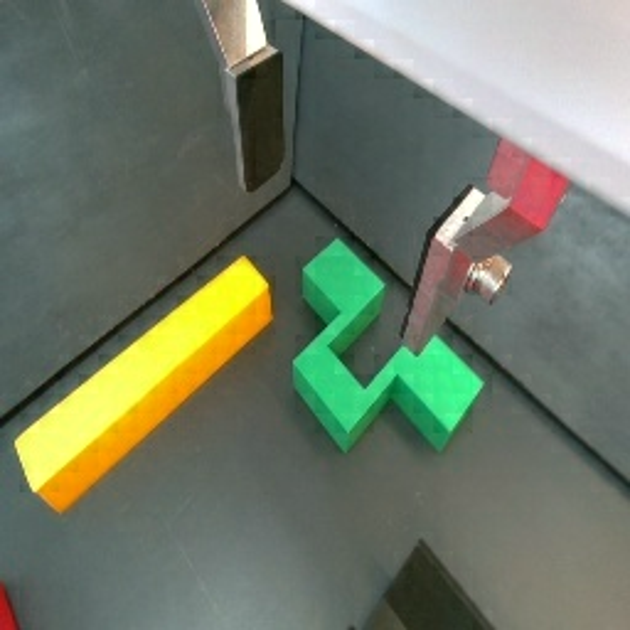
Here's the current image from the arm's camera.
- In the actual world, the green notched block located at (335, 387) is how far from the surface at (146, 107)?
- 10.1in
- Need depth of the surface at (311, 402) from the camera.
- 12.1in
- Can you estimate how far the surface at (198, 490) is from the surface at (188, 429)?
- 1.6in
